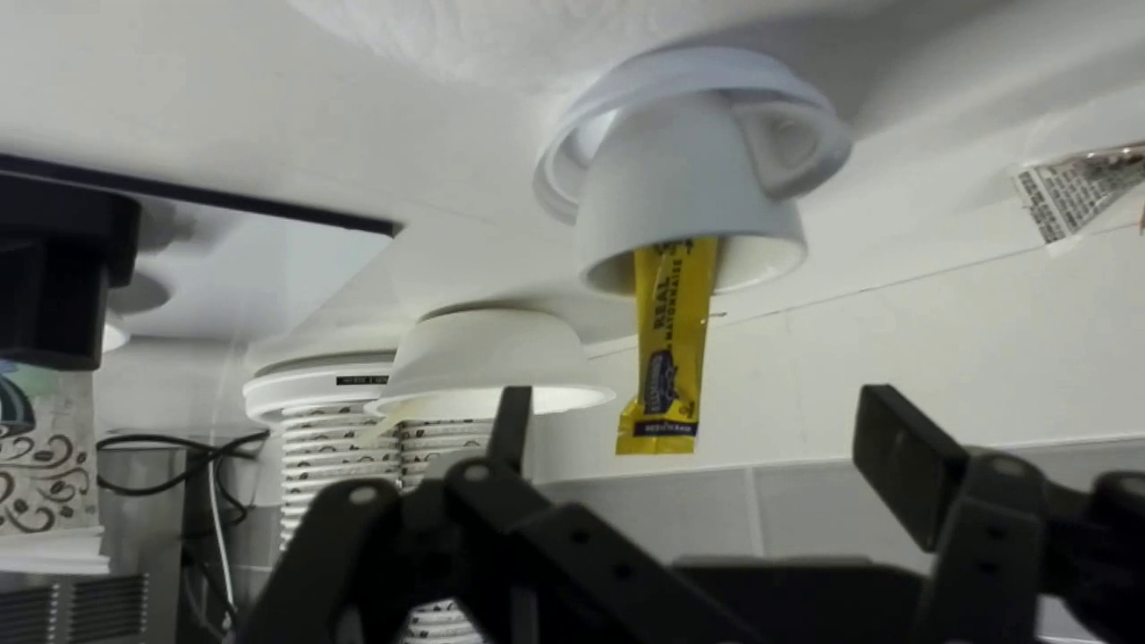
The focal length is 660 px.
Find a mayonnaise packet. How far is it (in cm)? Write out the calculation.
Pixel: (669, 345)
Opposite edges: (637, 343), (704, 349)
Apparent size = sqrt((704 - 637)**2 + (349 - 343)**2) = 67 px
Real size ~ 1.9 cm
Depth = focal length * real size / apparent size = 660 * 1.9 / 67 = 18.7 cm
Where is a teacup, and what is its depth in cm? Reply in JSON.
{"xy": [688, 180], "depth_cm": 15.4}
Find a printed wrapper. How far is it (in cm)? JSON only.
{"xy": [1074, 191], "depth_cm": 24.3}
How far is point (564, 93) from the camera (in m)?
0.177
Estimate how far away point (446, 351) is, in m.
0.354
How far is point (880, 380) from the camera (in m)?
0.396
